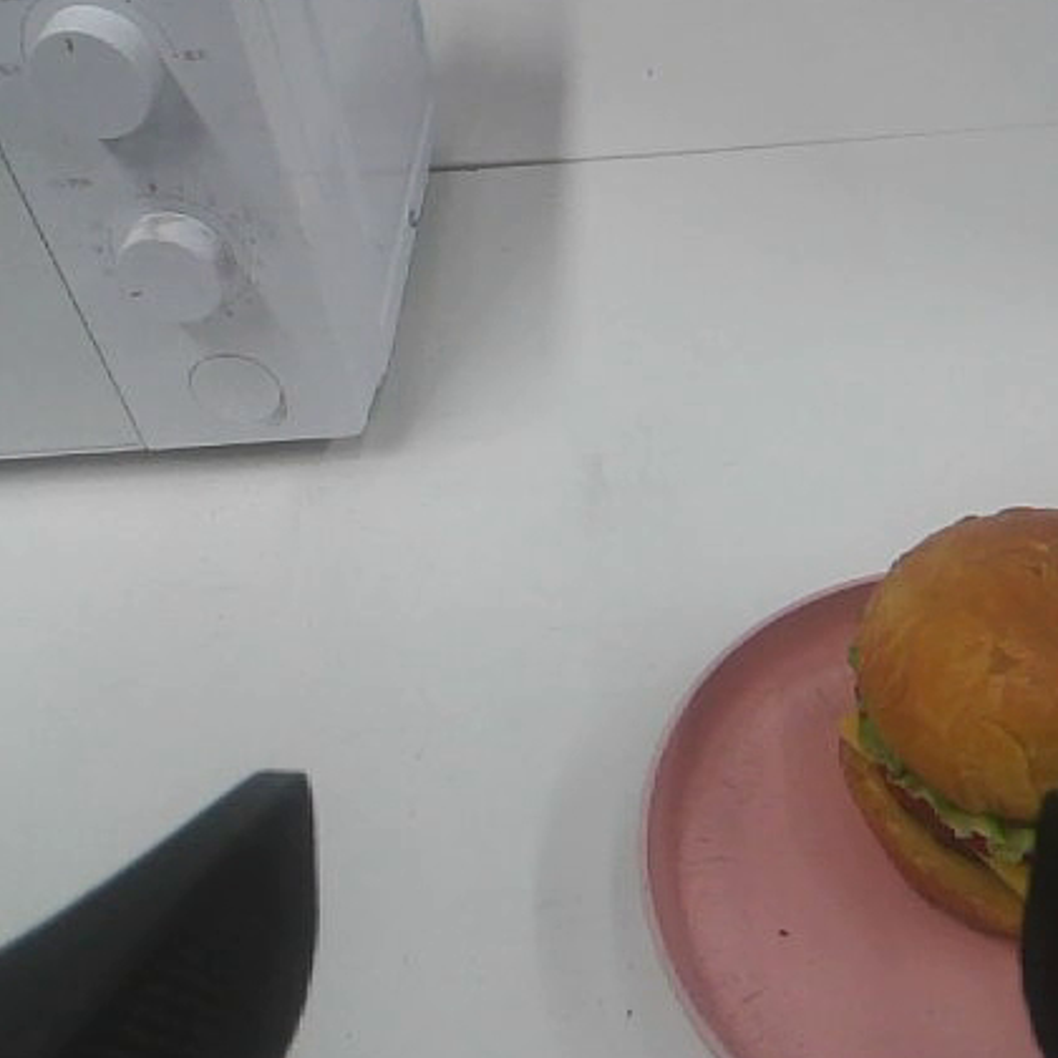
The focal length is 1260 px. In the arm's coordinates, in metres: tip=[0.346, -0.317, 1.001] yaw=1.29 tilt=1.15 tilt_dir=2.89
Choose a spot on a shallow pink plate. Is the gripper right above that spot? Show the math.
Shallow pink plate: pixel (870, 1016)
Spot straight below the gripper: below the picture
Gap right in the picture ≈ 0.042 m
Gap up in the picture ≈ 0.093 m
Picture right, in the arm's axes = (cos(yaw), sin(yaw)) = (cos(1.29), sin(1.29)) = (0.277, 0.961)
Picture up, in the arm's axes = (-sin(yaw), cos(yaw)) = (-0.961, 0.277)
Move = gap right * picture right + gap up * picture up = 0.042 * (0.277, 0.961) + 0.093 * (-0.961, 0.277) = (-0.078, 0.066) m
Target = tip + move = (0.346, -0.317) + (-0.078, 0.066) = (0.268, -0.251) m
Length of the move = sqrt((-0.078)^2 + 0.066^2) = 0.102 m
Lined up (within 0.02 m)? 0.102 >= 0.02, so no
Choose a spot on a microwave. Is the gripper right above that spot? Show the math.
Microwave: pixel (154, 185)
Spot straight below the gripper: below the picture
Gap right in the picture ≈ -0.181 m
Gap up in the picture ≈ 0.333 m
Picture right, in the arm's axes = (cos(yaw), sin(yaw)) = (cos(1.29), sin(1.29)) = (0.277, 0.961)
Picture up, in the arm's axes = (-sin(yaw), cos(yaw)) = (-0.961, 0.277)
Move = gap right * picture right + gap up * picture up = -0.181 * (0.277, 0.961) + 0.333 * (-0.961, 0.277) = (-0.370, -0.082) m
Target = tip + move = (0.346, -0.317) + (-0.370, -0.082) = (-0.024, -0.399) m
Length of the move = sqrt((-0.370)^2 + (-0.082)^2) = 0.379 m
Lined up (within 0.02 m)? 0.379 >= 0.02, so no
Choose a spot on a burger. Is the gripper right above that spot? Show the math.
Burger: pixel (1039, 651)
Spot straight below the gripper: below the picture
Gap right in the picture ≈ 0.085 m
Gap up in the picture ≈ 0.144 m
Picture right, in the arm's axes = (cos(yaw), sin(yaw)) = (cos(1.29), sin(1.29)) = (0.277, 0.961)
Picture up, in the arm's axes = (-sin(yaw), cos(yaw)) = (-0.961, 0.277)
Move = gap right * picture right + gap up * picture up = 0.085 * (0.277, 0.961) + 0.144 * (-0.961, 0.277) = (-0.115, 0.122) m
Target = tip + move = (0.346, -0.317) + (-0.115, 0.122) = (0.231, -0.195) m
Length of the move = sqrt((-0.115)^2 + 0.122^2) = 0.168 m
Lined up (within 0.02 m)? 0.168 >= 0.02, so no
